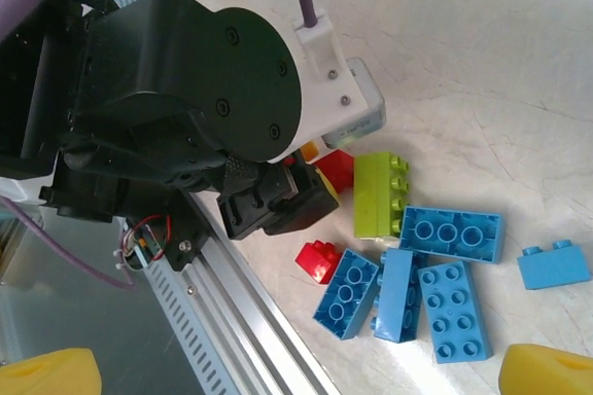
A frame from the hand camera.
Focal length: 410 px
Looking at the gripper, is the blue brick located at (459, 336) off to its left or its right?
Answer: Looks like right.
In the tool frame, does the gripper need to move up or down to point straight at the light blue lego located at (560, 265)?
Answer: In the tool frame, the vertical direction toward the light blue lego located at (560, 265) is down.
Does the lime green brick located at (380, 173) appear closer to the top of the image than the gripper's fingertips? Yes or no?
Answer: Yes.
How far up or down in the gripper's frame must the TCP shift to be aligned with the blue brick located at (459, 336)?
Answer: In gripper coordinates, the vertical correction needed to align with the blue brick located at (459, 336) is 11.3 cm down.
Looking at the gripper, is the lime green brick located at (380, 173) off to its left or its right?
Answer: Looks like right.
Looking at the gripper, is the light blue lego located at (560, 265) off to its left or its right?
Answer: Looks like right.
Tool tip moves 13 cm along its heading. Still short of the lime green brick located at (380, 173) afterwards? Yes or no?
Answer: Yes.
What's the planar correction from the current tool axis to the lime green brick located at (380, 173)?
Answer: The gripper should go 6.3 cm to the right and 3.2 cm down.
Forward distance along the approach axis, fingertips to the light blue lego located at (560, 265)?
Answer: Looks like 12.0 cm.
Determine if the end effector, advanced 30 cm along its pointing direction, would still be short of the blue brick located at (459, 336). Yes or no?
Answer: No.
